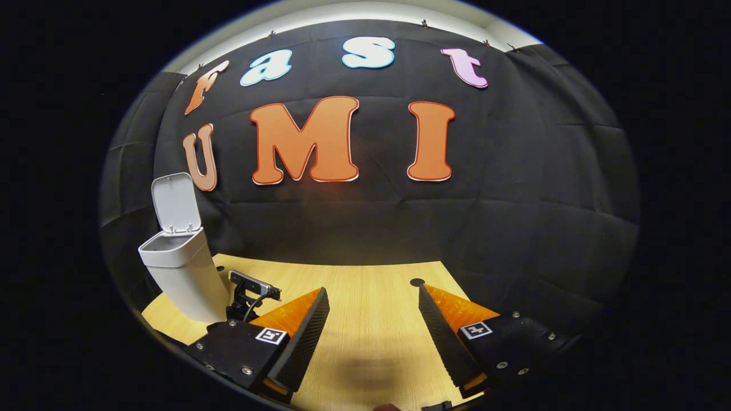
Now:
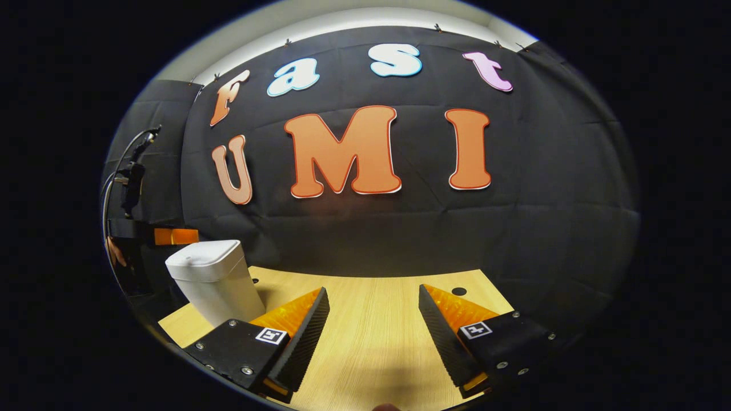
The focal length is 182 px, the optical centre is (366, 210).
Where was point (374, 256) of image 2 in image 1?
[332, 244]
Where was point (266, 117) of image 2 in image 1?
[236, 106]
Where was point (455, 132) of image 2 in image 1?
[417, 124]
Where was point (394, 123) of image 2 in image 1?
[356, 113]
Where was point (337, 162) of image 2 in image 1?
[297, 150]
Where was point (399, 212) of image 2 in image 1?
[355, 200]
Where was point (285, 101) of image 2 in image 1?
[255, 90]
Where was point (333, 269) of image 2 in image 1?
[293, 256]
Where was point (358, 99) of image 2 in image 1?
[324, 89]
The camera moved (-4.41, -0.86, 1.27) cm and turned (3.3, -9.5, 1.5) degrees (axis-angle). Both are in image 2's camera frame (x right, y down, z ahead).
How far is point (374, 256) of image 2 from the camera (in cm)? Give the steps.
In image 1: (332, 244)
Lens distortion: too large to triangulate
Depth ≈ 64.8 cm
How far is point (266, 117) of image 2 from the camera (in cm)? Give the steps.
In image 1: (236, 106)
Lens distortion: too large to triangulate
Depth ≈ 55.0 cm
